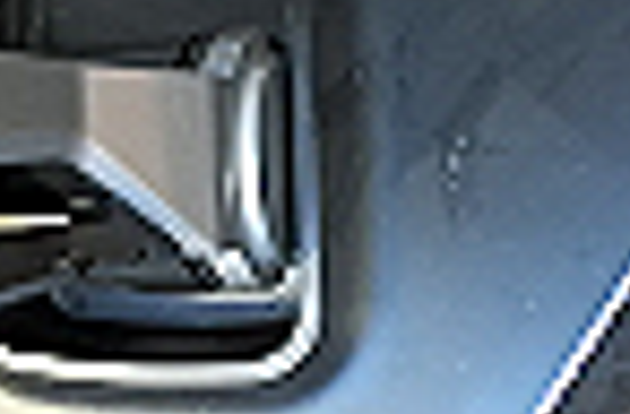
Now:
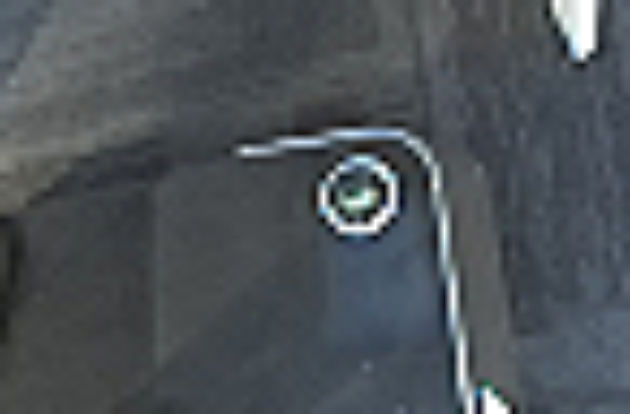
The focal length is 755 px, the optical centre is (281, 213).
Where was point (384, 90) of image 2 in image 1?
out of view
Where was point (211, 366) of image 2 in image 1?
out of view
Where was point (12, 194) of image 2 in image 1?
out of view
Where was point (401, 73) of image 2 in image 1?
out of view
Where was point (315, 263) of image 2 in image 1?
out of view
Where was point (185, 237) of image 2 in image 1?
out of view
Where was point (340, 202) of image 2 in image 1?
out of view
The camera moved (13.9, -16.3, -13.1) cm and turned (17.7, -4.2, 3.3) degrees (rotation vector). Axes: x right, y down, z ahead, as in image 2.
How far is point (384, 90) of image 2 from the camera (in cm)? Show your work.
Same point in image 1: out of view, so can't triangulate
Depth by eye ~ 84.1 cm
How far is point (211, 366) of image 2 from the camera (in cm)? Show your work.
Same point in image 1: out of view, so can't triangulate
Depth by eye ~ 55.2 cm
